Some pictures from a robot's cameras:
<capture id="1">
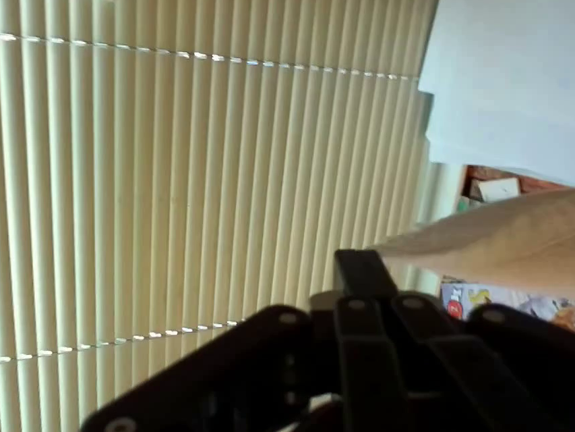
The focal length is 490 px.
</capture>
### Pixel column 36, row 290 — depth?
~49.6 cm.

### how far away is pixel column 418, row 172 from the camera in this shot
~67.7 cm.

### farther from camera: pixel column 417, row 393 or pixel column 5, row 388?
Pixel column 5, row 388.

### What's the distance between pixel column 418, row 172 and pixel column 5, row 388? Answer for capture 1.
~55.8 cm.

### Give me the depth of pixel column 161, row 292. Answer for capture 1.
~56.3 cm.

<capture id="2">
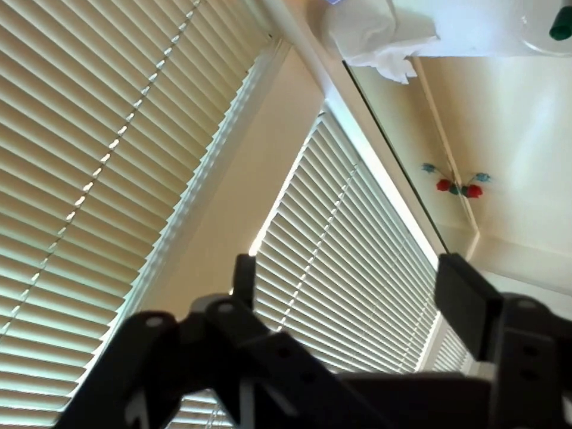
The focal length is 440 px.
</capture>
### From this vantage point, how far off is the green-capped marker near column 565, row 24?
~38.7 cm.

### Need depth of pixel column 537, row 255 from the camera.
~169.3 cm.

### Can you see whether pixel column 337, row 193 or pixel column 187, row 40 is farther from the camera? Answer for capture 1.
Pixel column 337, row 193.

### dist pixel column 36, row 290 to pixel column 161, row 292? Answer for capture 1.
~13.0 cm.

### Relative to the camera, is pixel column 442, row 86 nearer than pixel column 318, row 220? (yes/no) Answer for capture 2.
No.

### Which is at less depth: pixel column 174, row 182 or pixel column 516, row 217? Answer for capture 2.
Pixel column 174, row 182.

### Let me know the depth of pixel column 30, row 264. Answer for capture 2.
~46.9 cm.

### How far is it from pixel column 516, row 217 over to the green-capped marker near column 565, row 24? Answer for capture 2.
~125.3 cm.

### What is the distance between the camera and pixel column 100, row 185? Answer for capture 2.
~51.1 cm.

